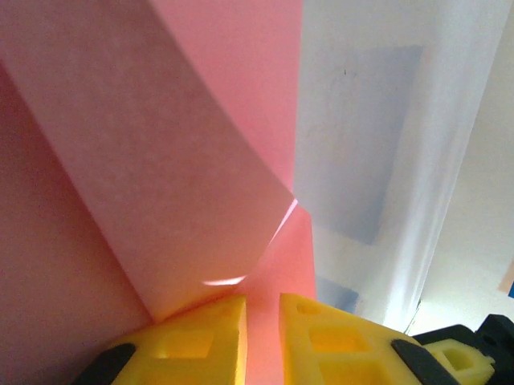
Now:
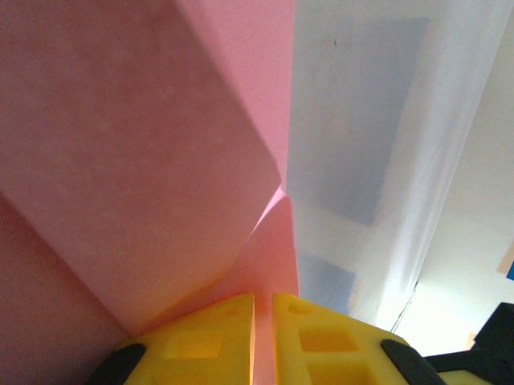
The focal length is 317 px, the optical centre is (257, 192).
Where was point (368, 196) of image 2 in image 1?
[369, 213]
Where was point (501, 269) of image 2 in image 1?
[502, 289]
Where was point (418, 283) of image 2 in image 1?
[420, 302]
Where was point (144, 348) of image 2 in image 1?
on the gripper
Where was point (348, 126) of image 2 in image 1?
[351, 145]
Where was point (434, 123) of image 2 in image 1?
[431, 143]
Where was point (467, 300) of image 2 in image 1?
[470, 320]
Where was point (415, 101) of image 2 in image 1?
[412, 122]
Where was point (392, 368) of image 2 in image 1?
on the gripper
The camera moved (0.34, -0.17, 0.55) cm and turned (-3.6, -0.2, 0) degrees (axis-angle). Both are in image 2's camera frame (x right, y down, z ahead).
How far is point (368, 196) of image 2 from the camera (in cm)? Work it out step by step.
Match in image 1: (369, 213)
Lens distortion: small
Without the rotation = (369, 213) rotated by (3.6, 0.2, 0) degrees = (370, 193)
Parallax in y = 193 - 196 = -3 px, too small to triangulate
Estimated depth ~ 17.1 cm
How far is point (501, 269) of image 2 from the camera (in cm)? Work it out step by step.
Match in image 1: (502, 289)
Lens distortion: small
Without the rotation = (502, 289) rotated by (3.6, 0.2, 0) degrees = (500, 268)
Parallax in x = 500 - 501 = -1 px, too small to triangulate
Estimated depth ~ 55.0 cm
